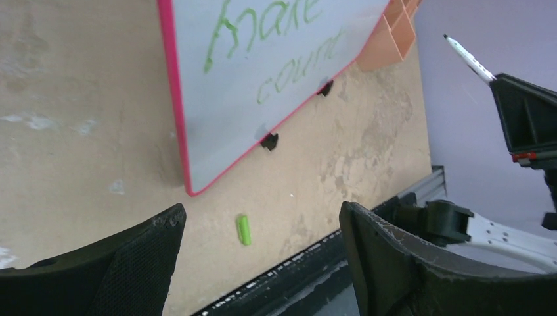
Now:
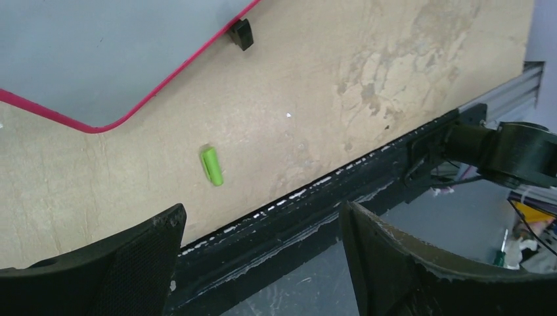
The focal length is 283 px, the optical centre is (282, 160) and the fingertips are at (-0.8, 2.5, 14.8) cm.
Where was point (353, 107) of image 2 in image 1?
[330, 191]
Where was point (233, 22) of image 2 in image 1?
[267, 135]
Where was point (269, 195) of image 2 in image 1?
[279, 256]
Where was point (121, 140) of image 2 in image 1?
[190, 207]
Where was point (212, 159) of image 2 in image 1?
[244, 224]
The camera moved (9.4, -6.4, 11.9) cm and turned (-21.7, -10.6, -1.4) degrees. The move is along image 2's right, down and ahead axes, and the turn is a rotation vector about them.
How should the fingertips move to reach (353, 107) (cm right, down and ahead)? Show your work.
Match in image 1: (330, 191)
Lens distortion: small
With the camera's turn undone = (330, 191) rotated by (21.7, 10.6, 1.4) degrees = (390, 82)
Shift in x = 390 - 353 = 37 px
Pixels from centre = 390 - 282 = 108 px
Depth = (focal length · move right - pixels from centre · move ahead) / shift = (283 · 9.4 - 108 · 11.9) / 37 = (2660.2 - 1285.2) / 37 = 1375 / 37 = 37.2 cm
Right of the camera = (x - centre x) · depth / focal length = (353 - 282) · 37.2 / 283 = 9.3 cm
Down from the camera = (y - centre y) · depth / focal length = (107 - 160) · 37.2 / 283 = -7.0 cm
Offset = (right, down, depth) - fingertips = (9.3, -7.0, 37.2) - (-0.8, 2.5, 14.8) = (10.1, -9.5, 22.4) cm
If I closed now, would that point be between the fingertips? no
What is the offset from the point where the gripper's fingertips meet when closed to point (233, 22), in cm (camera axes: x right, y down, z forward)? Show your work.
Match in image 1: (267, 135)
Lens distortion: small
With the camera's turn undone = (267, 135) rotated by (21.7, 10.6, 1.4) degrees = (324, 17)
Shift in x = 324 - 233 = 91 px
Pixels from centre = 324 - 282 = 42 px
Depth = (focal length · move right - pixels from centre · move ahead) / shift = (283 · 9.4 - 42 · 11.9) / 91 = (2660.2 - 499.8) / 91 = 2160.4 / 91 = 23.7 cm
Right of the camera = (x - centre x) · depth / focal length = (233 - 282) · 23.7 / 283 = -4.1 cm
Down from the camera = (y - centre y) · depth / focal length = (22 - 160) · 23.7 / 283 = -11.6 cm
Offset = (right, down, depth) - fingertips = (-4.1, -11.6, 23.7) - (-0.8, 2.5, 14.8) = (-3.3, -14.1, 8.9) cm
If I closed now, would that point be between the fingertips? no
